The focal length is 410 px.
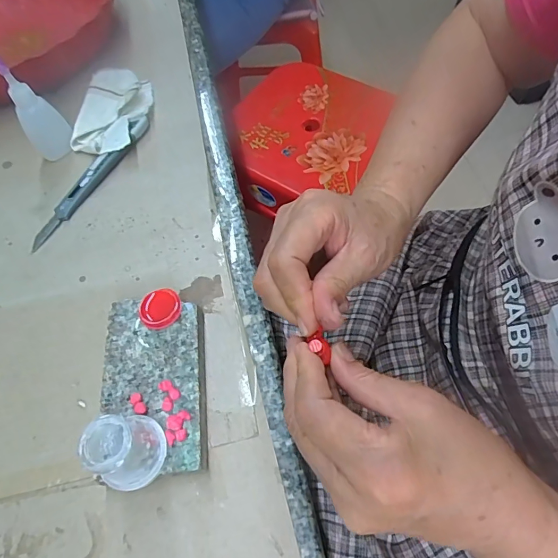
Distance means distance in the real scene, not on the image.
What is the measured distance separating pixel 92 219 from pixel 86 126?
0.10 metres

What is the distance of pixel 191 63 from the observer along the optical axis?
42.7 centimetres

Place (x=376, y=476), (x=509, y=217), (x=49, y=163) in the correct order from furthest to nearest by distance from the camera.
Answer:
(x=49, y=163), (x=509, y=217), (x=376, y=476)

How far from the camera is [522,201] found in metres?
0.22

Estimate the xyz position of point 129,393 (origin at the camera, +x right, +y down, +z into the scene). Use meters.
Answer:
(-0.090, 0.069, 0.250)

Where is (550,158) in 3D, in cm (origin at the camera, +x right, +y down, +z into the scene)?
(13.3, -5.9, 20.2)

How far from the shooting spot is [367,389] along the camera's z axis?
20.5cm

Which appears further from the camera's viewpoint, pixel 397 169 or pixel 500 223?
pixel 397 169

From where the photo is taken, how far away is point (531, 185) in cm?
21.4

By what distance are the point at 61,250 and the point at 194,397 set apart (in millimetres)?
173

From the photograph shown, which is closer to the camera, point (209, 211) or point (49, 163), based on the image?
point (209, 211)

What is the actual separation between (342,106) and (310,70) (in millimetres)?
127

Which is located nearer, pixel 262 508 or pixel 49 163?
pixel 262 508

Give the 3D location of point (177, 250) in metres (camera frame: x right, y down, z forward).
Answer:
(-0.077, -0.022, 0.316)

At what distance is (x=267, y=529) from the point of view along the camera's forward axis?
22.7 cm

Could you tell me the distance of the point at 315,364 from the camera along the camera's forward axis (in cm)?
20.4

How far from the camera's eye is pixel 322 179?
0.66m

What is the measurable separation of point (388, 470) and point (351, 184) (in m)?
0.54

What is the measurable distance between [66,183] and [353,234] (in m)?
0.26

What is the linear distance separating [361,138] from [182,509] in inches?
24.53

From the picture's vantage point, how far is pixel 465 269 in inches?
13.41

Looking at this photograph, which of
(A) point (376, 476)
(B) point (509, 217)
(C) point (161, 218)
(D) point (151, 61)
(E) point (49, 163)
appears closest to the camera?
(A) point (376, 476)

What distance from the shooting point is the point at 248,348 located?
0.912 ft
